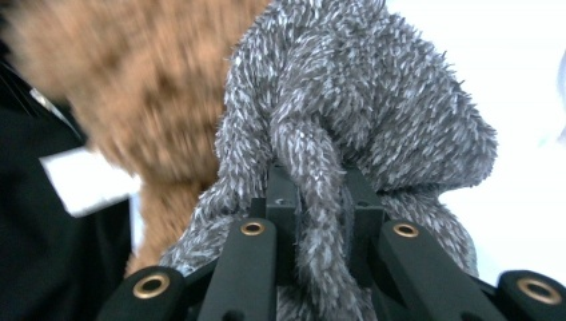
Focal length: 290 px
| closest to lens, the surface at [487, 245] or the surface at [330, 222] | surface at [330, 222] |
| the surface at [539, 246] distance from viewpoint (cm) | 16.4 |
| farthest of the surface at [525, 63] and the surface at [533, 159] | surface at [525, 63] |
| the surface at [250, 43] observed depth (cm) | 10.5 |
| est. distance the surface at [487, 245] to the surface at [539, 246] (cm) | 2.6 |
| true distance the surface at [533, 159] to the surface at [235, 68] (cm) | 20.7 |
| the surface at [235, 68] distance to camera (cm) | 10.7 |
